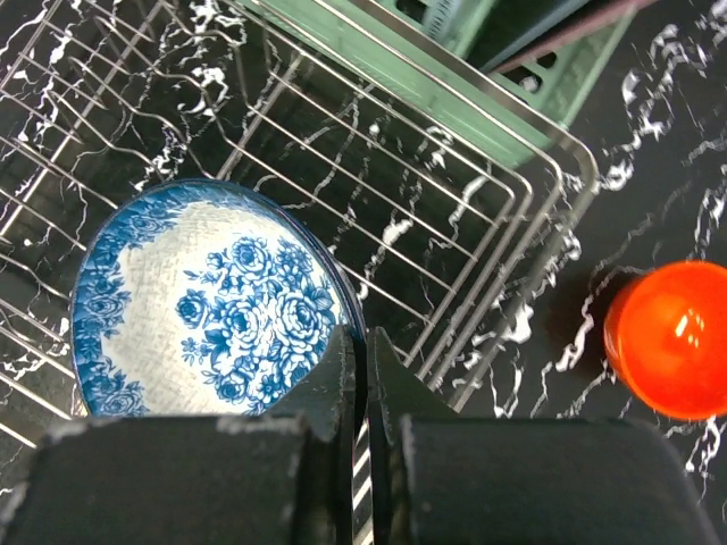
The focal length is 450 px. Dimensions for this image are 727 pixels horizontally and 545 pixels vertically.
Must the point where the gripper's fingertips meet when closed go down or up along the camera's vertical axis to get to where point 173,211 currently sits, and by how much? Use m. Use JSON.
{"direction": "up", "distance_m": 0.043}

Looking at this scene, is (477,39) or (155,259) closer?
(155,259)

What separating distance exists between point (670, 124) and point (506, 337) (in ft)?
0.751

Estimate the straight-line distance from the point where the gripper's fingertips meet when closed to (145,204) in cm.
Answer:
8.7

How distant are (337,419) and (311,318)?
10.8 centimetres

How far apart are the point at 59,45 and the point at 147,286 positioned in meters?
0.295

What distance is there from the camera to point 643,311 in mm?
346

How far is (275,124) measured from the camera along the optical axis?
35.3 centimetres

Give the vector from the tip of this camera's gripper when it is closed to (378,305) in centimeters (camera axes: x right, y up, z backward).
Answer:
(1.0, -0.4, -21.0)

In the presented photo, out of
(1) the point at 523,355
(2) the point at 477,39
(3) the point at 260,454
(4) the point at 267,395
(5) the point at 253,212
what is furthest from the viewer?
(1) the point at 523,355

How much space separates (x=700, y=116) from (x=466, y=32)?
0.243m

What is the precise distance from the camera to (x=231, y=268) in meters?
0.185

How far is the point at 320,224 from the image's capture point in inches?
14.05

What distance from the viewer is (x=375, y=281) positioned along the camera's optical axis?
0.359 m

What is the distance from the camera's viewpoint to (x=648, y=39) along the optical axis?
0.371 metres

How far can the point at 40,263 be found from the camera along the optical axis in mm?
347

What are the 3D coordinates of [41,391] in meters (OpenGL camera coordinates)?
(-0.258, -0.090, -0.347)

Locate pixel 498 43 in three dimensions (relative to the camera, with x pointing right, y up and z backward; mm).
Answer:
(82, 148, -279)

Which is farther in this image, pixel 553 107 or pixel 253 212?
pixel 553 107

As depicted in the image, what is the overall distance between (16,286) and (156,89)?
19.1 cm

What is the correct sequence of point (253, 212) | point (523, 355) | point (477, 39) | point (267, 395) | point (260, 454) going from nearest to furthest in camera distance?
point (260, 454) → point (253, 212) → point (267, 395) → point (477, 39) → point (523, 355)

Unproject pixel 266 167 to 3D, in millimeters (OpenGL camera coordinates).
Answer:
(-81, 87, -354)

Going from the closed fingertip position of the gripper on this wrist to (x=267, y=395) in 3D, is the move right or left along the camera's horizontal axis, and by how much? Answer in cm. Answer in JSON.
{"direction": "left", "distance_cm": 4.1}

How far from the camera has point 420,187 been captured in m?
0.361

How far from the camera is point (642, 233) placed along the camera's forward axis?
1.215 feet

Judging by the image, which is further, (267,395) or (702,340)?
(702,340)
